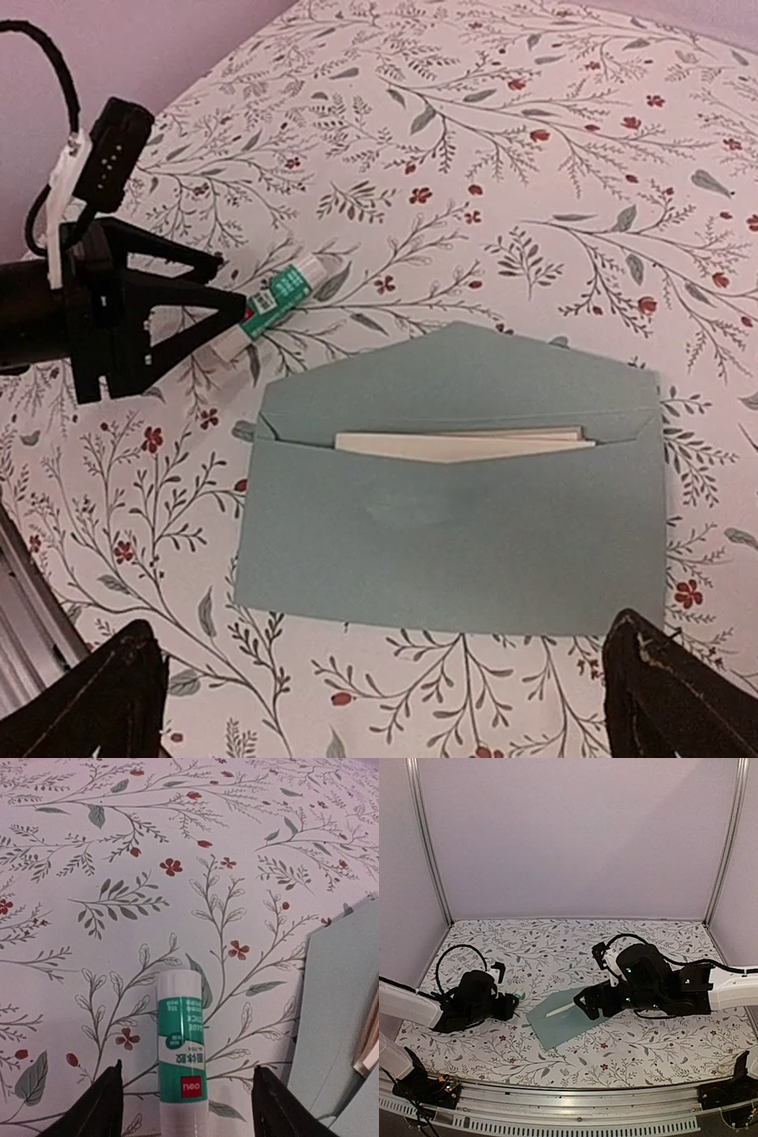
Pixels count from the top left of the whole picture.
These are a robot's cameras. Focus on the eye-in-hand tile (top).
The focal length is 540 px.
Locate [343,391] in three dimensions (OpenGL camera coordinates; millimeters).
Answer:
(-20, -7, -303)

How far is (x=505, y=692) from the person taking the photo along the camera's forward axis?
216 millimetres

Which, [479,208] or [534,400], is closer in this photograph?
[534,400]

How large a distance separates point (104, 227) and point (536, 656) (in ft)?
1.050

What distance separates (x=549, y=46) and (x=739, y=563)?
1.461ft

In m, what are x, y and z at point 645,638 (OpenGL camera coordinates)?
(0.047, -0.046, -0.079)

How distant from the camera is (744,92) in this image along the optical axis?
334 millimetres

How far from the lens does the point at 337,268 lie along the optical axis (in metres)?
0.356

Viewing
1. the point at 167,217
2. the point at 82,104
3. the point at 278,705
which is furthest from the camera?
the point at 82,104

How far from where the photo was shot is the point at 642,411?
244mm

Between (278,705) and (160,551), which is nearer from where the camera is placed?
(278,705)

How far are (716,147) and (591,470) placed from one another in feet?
0.886

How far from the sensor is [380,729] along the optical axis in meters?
0.223

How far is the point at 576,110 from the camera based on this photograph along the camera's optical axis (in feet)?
1.206

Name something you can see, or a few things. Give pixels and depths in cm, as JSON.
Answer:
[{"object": "glue stick", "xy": [283, 290], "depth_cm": 34.0}, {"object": "cream letter", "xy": [467, 444], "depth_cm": 25.6}]

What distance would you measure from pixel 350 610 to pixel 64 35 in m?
0.640

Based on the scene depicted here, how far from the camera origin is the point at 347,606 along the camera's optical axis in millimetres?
252

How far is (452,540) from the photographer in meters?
0.243
